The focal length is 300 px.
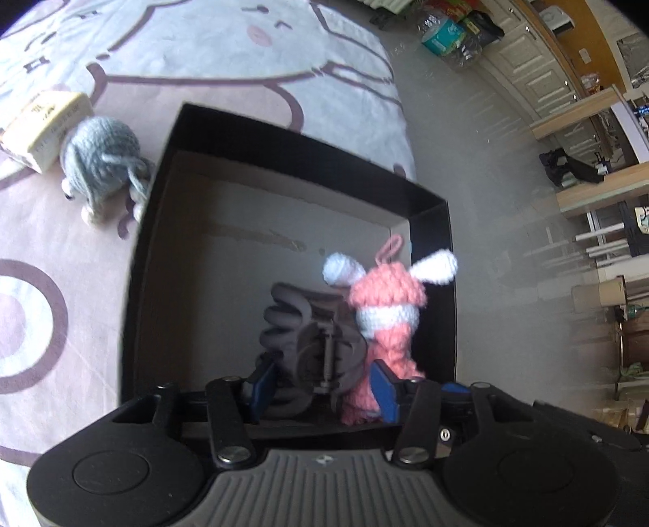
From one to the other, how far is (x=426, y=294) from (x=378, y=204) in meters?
0.079

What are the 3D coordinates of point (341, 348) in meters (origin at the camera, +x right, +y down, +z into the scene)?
(0.010, 0.030, 0.167)

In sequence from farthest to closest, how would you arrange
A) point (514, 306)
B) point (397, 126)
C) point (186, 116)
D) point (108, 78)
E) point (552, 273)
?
1. point (552, 273)
2. point (514, 306)
3. point (397, 126)
4. point (108, 78)
5. point (186, 116)

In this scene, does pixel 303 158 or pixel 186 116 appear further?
pixel 303 158

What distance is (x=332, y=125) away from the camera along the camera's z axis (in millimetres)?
257

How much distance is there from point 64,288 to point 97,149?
3.34 inches

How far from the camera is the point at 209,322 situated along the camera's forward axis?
0.176 m

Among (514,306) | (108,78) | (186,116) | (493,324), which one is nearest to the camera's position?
(186,116)

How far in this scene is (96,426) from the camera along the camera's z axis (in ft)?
0.189

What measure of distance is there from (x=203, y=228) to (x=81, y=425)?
150 mm

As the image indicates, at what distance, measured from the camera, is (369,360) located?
183 millimetres

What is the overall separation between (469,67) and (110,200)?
157.6 cm

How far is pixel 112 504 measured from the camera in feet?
0.119

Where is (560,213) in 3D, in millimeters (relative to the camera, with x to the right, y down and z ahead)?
(1315, -456, 1247)

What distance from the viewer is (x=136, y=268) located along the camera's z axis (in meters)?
0.114

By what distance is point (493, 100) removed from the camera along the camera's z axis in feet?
3.419

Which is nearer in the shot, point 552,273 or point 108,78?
point 108,78

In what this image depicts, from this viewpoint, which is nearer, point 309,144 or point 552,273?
point 309,144

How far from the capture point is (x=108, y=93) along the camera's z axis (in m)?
0.154

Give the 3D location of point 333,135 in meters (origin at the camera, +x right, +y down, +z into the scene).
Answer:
(0.010, -0.150, 0.255)

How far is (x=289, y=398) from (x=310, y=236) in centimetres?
11.9

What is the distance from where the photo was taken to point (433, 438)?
6.5cm
